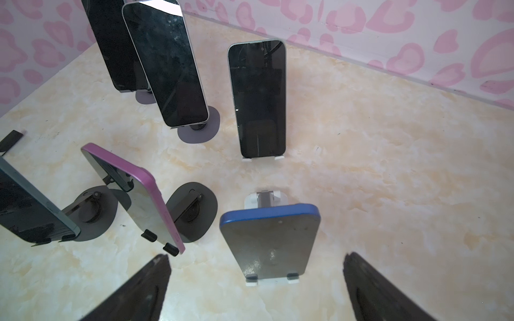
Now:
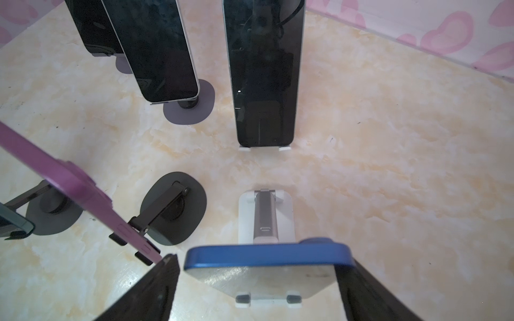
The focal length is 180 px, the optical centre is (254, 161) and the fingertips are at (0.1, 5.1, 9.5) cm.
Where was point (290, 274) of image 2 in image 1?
[281, 228]
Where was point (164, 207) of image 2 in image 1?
[184, 210]
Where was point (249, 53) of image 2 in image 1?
[247, 85]
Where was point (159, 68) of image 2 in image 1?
[178, 100]
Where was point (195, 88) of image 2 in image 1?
[206, 113]
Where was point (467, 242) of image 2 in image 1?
[431, 224]
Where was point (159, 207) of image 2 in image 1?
[181, 210]
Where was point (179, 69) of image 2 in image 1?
[193, 99]
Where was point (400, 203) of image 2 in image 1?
[376, 196]
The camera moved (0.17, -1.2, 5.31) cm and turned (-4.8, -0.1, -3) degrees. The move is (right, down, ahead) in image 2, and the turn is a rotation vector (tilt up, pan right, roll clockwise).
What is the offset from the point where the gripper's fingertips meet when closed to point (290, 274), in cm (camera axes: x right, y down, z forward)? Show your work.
Match in image 1: (281, 228)
Lens distortion: small
With the camera's turn undone = (281, 228) rotated by (4.8, 0.1, 3) degrees = (278, 213)
Disparity in y = 213 - 274 = -61 px
Pixels from centre = 213 - 161 = 52 px
Depth = (focal length · move down - pixels from centre · move ahead) / disparity = (180 · (-1.2) - 52 · 5.31) / (-61) = (-216 - 276.12) / (-61) = -492.12 / (-61) = 8.1 cm
Right of the camera ≈ 1.6 cm
Down from the camera ≈ 4.7 cm
Offset = (right, down, depth) - fingertips = (1.6, 4.7, 8.1) - (0.1, 5.1, 9.5) = (1.5, -0.4, -1.4) cm
Between the fingers? yes
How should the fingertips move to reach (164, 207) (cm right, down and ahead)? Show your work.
Match in image 1: (184, 210)
Lens distortion: small
With the camera's turn undone = (184, 210) rotated by (4.8, 0.1, 3) degrees = (184, 190)
Disparity in x = 184 - 164 = 20 px
Pixels from centre = 184 - 254 = -70 px
Depth = (focal length · move right - pixels from centre · move ahead) / disparity = (180 · 0.17 - (-70) · 5.31) / 20 = (30.6 - (-371.7)) / 20 = 402.3 / 20 = 20.1 cm
Right of the camera ≈ -10.1 cm
Down from the camera ≈ 4.9 cm
Offset = (right, down, depth) - fingertips = (-10.1, 4.9, 20.1) - (0.1, 5.1, 9.5) = (-10.2, -0.2, 10.6) cm
Between the fingers? no
